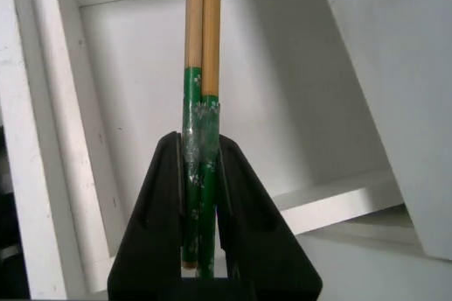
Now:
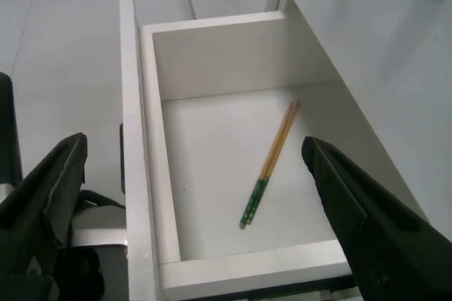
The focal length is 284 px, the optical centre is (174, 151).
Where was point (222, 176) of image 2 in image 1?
[160, 110]
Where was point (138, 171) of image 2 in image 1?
[30, 150]
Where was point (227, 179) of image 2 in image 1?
[167, 113]
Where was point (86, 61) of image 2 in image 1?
out of view
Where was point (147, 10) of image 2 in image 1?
out of view
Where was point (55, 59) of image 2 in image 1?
out of view
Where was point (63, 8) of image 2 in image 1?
out of view
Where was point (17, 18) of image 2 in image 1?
out of view
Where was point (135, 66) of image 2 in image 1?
out of view
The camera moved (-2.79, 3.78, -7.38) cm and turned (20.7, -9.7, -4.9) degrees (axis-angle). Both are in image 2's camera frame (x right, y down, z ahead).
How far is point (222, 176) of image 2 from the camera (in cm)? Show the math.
In image 1: (160, 110)
Lens distortion: small
Corrected for the turn = (160, 110) rotated by (-20.7, 9.7, 4.9) degrees = (208, 215)
Disparity in y = 215 - 176 = 39 px
Pixels from centre = 215 - 151 = 64 px
Depth = (focal length · move down - pixels from centre · move ahead) / disparity = (284 · 3.78 - 64 · (-7.38)) / 39 = (1073.52 - (-472.32)) / 39 = 1545.84 / 39 = 39.6 cm
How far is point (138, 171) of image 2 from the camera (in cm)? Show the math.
In image 1: (30, 150)
Lens distortion: small
Corrected for the turn = (30, 150) rotated by (-20.7, 9.7, 4.9) degrees = (76, 243)
Disparity in y = 243 - 171 = 72 px
Pixels from centre = 243 - 151 = 92 px
Depth = (focal length · move down - pixels from centre · move ahead) / disparity = (284 · 3.78 - 92 · (-7.38)) / 72 = (1073.52 - (-678.96)) / 72 = 1752.48 / 72 = 24.3 cm
